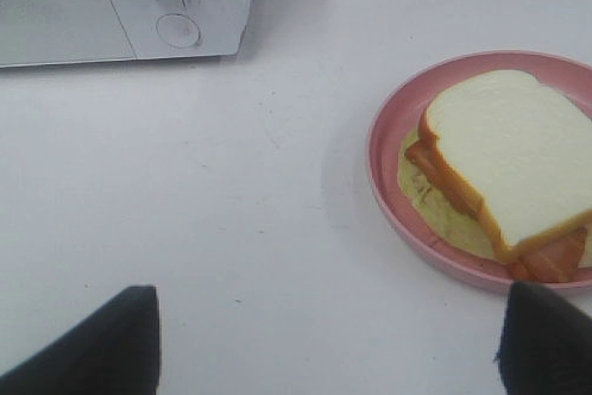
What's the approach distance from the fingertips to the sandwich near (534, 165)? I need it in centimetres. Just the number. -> 24.8
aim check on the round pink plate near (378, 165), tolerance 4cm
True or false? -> False.
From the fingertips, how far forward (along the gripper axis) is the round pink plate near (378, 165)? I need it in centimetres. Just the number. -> 29.5
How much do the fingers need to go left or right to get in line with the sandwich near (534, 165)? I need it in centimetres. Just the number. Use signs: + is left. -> -13.3
